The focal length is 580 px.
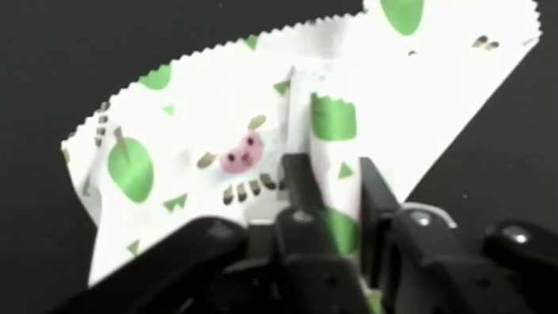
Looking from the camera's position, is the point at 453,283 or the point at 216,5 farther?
the point at 216,5

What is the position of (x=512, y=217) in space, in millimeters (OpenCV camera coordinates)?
(70, 18, 184)

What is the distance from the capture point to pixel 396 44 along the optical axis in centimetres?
16.6

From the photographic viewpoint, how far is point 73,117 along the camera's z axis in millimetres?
175

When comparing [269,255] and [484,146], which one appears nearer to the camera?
[269,255]

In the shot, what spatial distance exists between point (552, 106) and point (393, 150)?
50mm

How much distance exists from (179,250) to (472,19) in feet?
0.359

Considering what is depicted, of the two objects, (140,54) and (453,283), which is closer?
(453,283)

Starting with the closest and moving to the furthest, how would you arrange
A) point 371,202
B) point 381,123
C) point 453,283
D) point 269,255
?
point 453,283 → point 269,255 → point 371,202 → point 381,123

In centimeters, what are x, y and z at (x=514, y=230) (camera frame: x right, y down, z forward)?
(4.9, 1.5, 12.7)

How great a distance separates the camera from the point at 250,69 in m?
0.168

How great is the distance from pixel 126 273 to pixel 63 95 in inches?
3.52

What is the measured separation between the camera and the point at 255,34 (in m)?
0.173

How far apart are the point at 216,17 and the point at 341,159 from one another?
5.9 centimetres

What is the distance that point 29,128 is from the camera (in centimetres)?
17.6

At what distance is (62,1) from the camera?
0.169 meters

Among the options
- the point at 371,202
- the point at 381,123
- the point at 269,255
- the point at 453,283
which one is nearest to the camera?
the point at 453,283

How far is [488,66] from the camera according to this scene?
172 mm

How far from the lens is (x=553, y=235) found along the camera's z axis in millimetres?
128

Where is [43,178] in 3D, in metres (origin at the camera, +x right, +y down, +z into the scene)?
(-0.075, 0.007, 0.179)

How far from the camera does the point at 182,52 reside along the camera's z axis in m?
0.173

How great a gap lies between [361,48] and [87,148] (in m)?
0.087

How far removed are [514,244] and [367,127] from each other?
56mm
